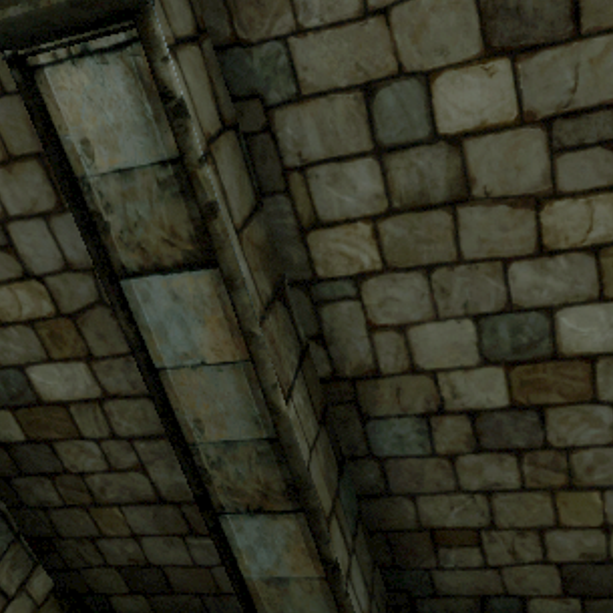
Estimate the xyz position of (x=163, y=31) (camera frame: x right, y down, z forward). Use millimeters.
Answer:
(-643, -1258, 2868)

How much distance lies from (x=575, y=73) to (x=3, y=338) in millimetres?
4188

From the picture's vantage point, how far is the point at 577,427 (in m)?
4.10

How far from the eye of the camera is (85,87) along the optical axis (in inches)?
115

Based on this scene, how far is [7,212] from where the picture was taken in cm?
421

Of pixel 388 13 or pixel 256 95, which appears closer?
pixel 388 13

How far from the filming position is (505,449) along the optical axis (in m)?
4.34

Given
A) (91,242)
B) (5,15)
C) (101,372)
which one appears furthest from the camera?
(101,372)

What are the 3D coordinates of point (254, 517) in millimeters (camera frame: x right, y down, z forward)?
(-309, 1280, 4082)

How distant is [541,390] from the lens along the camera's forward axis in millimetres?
4016

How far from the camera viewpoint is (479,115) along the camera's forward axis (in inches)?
126

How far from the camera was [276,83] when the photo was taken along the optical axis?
3.36 metres

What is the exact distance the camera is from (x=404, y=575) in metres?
5.23

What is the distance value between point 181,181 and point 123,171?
29 centimetres

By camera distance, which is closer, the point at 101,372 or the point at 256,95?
the point at 256,95

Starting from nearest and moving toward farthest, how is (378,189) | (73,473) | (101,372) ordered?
(378,189)
(101,372)
(73,473)

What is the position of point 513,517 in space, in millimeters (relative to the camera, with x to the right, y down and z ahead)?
(1489, 1489, 4647)

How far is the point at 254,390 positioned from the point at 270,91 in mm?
1625

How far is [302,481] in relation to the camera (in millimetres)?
3791

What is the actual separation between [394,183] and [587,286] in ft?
4.07

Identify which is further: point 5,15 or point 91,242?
point 91,242

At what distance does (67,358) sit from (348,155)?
2634 mm

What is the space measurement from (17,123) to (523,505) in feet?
13.6
